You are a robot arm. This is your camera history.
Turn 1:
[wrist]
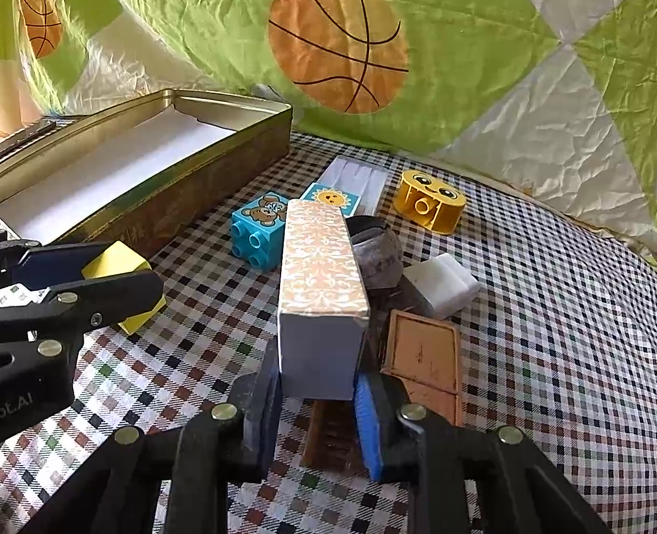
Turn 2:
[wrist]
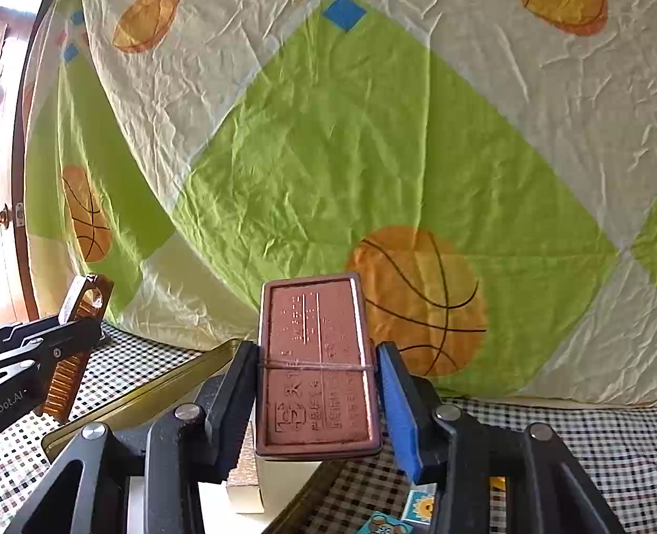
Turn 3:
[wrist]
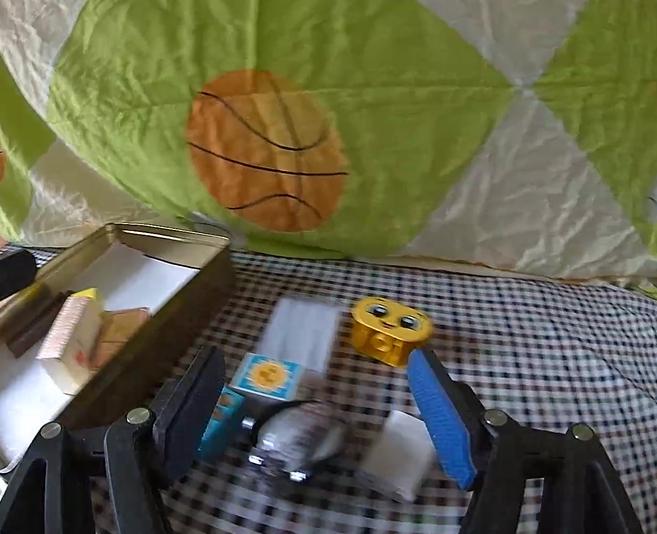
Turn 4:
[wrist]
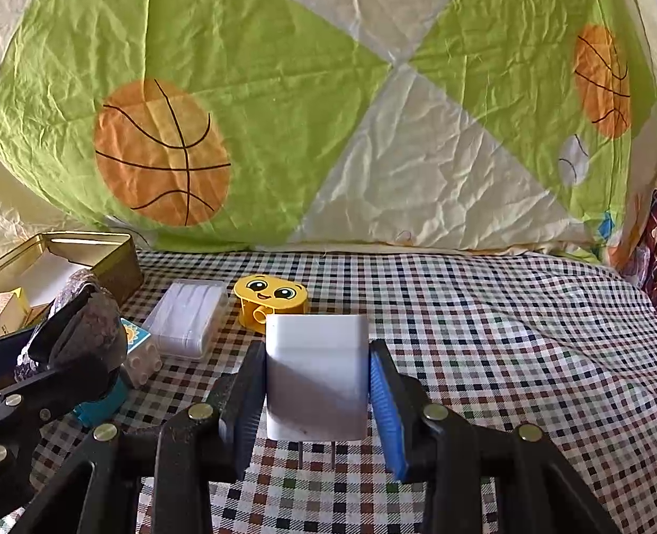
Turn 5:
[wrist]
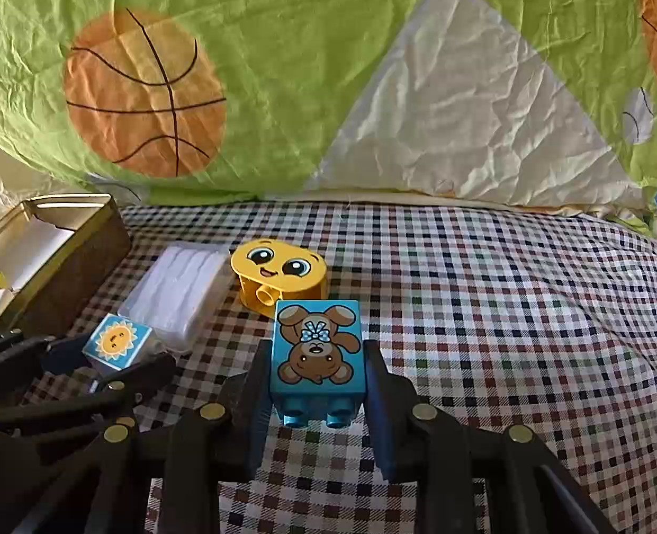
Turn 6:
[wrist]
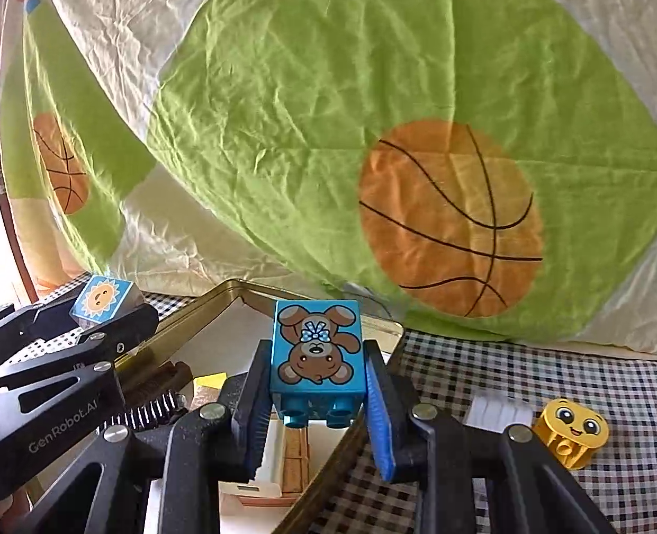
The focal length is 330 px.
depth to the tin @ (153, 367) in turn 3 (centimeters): 20.2
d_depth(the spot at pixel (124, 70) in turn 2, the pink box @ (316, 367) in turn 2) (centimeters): 22.7
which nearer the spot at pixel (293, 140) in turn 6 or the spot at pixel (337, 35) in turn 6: spot at pixel (337, 35) in turn 6
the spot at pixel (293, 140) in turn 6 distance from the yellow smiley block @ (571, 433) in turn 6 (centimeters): 30.5
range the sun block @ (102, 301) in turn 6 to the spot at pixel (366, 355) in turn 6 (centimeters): 14.1
